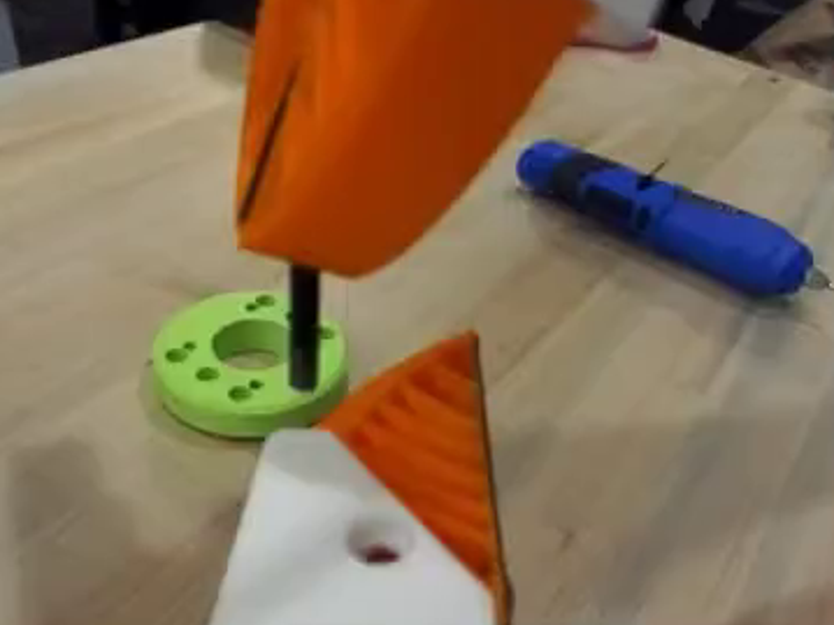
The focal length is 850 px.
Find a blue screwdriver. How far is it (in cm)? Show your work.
Pixel: (695, 228)
Endpoints: (523, 151), (828, 289)
Span in the image = √((828 - 523)² + (289 - 151)²) = 335 px
Actual span ≈ 22.5 cm
Depth = focal length · actual span / span in the image = 850 · 22.5 / 335 = 57.1 cm
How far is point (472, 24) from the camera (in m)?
0.091
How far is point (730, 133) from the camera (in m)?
0.755
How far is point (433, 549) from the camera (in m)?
0.157
